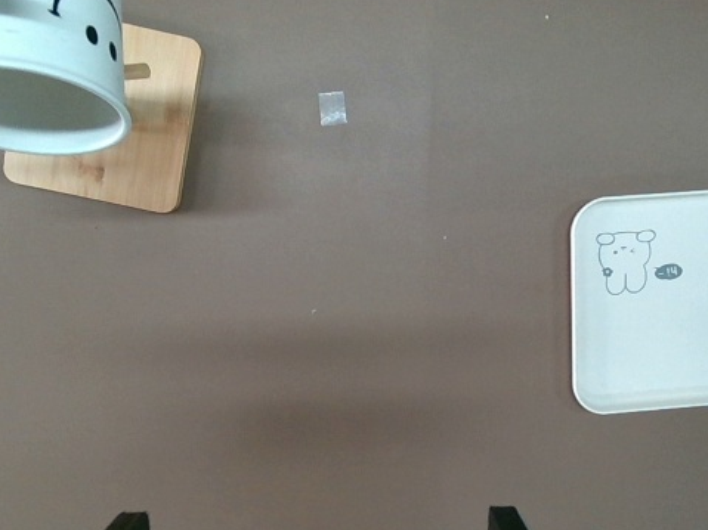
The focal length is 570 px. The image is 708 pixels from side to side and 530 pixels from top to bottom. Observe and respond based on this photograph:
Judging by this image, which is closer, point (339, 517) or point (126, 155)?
point (126, 155)

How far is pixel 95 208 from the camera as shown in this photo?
548 millimetres

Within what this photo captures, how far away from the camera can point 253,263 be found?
0.56m

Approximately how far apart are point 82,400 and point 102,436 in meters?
0.04

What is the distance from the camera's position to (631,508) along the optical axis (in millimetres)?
584

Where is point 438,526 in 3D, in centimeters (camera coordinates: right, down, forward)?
(8.8, 27.4, 58.0)

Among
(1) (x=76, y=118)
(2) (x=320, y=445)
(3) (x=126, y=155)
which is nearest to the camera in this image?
(1) (x=76, y=118)

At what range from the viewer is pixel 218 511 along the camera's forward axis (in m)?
0.57

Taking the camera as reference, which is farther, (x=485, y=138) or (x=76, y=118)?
(x=485, y=138)

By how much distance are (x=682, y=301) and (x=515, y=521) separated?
52.5 cm

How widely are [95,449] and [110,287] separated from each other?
0.17 m

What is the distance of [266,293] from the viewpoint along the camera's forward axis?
21.98 inches

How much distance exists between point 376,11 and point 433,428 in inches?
15.96

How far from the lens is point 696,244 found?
0.56m

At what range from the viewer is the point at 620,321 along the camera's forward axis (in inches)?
22.39

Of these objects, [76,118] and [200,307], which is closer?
[76,118]

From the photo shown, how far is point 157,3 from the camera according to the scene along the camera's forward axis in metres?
0.54

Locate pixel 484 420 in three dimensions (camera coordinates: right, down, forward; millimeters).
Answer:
(133, 159, 573)

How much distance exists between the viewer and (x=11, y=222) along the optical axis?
1.797 ft

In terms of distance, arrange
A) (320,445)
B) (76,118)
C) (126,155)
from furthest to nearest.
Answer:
(320,445) > (126,155) > (76,118)

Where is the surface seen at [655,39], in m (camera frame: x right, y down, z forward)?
(0.284, -0.212, 0.549)

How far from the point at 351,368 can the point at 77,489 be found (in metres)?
0.31

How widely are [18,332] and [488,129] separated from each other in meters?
0.50
